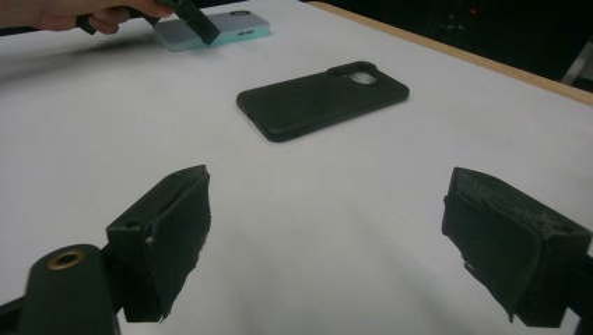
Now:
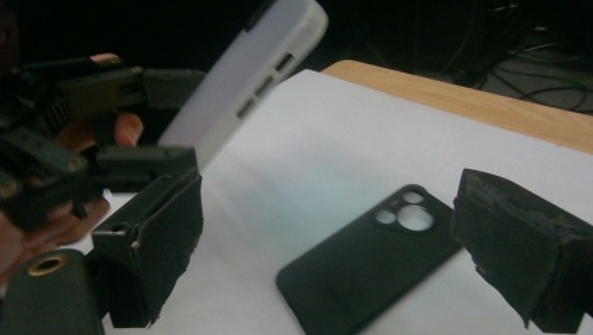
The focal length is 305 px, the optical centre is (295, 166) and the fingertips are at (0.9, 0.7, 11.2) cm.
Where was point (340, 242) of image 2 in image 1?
[298, 83]
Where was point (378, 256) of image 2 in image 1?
[329, 92]
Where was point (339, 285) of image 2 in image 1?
[293, 104]
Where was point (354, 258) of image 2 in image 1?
[309, 92]
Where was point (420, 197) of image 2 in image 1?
[369, 69]
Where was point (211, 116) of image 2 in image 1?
out of view
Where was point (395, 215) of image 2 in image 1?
[347, 74]
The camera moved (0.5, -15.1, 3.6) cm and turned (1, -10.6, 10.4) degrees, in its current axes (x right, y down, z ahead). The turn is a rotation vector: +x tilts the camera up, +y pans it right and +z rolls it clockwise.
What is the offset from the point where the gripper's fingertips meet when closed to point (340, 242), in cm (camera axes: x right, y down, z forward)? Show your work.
Match in image 1: (298, 83)
Lens distortion: small
Without the rotation = (298, 83) rotated by (-1, 10.6, -10.4) degrees = (340, 83)
Disparity in y = 83 - 242 = -159 px
Pixels from centre = 83 - 166 = -83 px
Depth = (focal length × move down - pixels from centre × move ahead) / disparity = (305 × (-15.1) - (-83) × 3.6) / (-159) = (-4605.5 - (-298.8)) / (-159) = -4306.7 / (-159) = 27.1 cm
Right of the camera = (x - centre x) × depth / focal length = (340 - 295) × 27.1 / 305 = 4.0 cm
Down from the camera = (y - centre y) × depth / focal length = (242 - 166) × 27.1 / 305 = 6.8 cm
From the fingertips = (right, down, depth) - fingertips = (4.0, 6.8, 27.1) - (0.9, 0.7, 11.2) = (3.1, 6.1, 15.9) cm
Would closing now pinch that exact spot? no
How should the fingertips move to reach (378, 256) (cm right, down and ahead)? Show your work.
Match in image 1: (329, 92)
Lens distortion: small
Without the rotation = (329, 92) rotated by (-1, 10.6, -10.4) degrees = (373, 85)
Disparity in y = 85 - 256 = -171 px
Pixels from centre = 85 - 166 = -81 px
Depth = (focal length × move down - pixels from centre × move ahead) / disparity = (305 × (-15.1) - (-81) × 3.6) / (-171) = (-4605.5 - (-291.6)) / (-171) = -4313.9 / (-171) = 25.2 cm
Right of the camera = (x - centre x) × depth / focal length = (378 - 295) × 25.2 / 305 = 6.9 cm
Down from the camera = (y - centre y) × depth / focal length = (256 - 166) × 25.2 / 305 = 7.4 cm
From the fingertips = (right, down, depth) - fingertips = (6.9, 7.4, 25.2) - (0.9, 0.7, 11.2) = (6.0, 6.7, 14.0) cm
Would closing now pinch that exact spot? no
